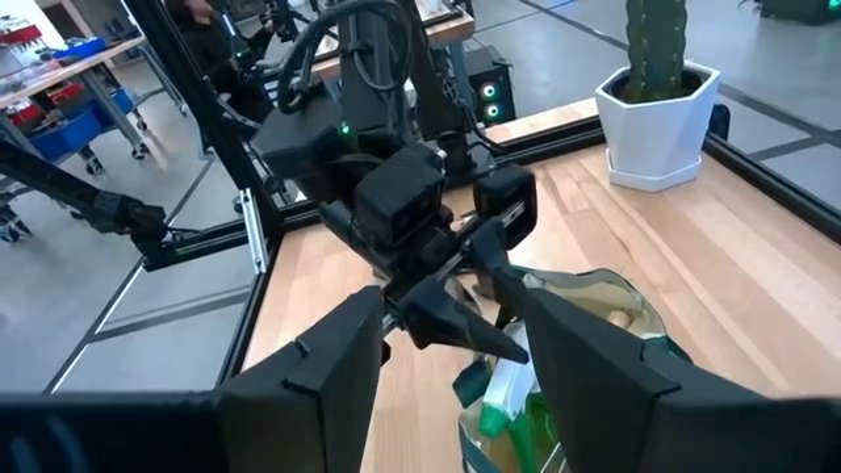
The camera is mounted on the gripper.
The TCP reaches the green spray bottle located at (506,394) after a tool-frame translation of 4cm right, 12cm down and 11cm forward.
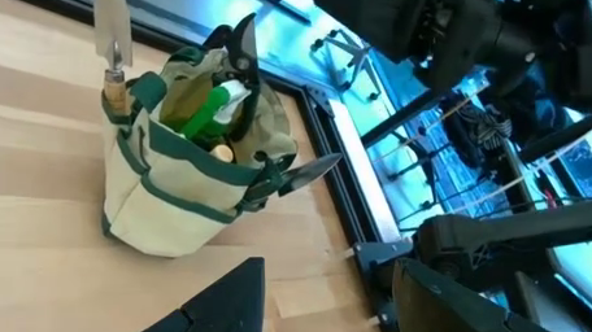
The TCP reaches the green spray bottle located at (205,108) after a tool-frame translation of 8cm left, 1cm up and 26cm forward.
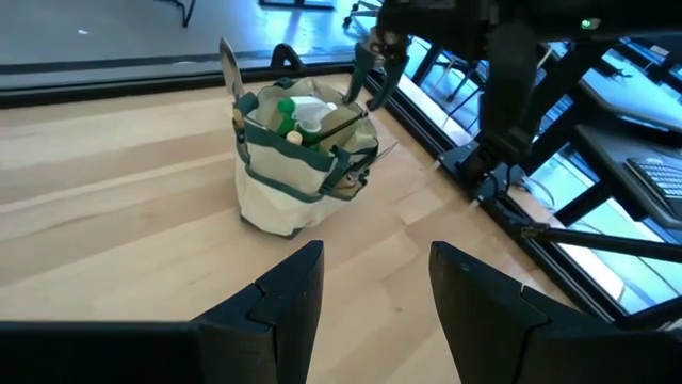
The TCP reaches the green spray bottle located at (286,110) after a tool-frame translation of 8cm left, 1cm up and 29cm forward.
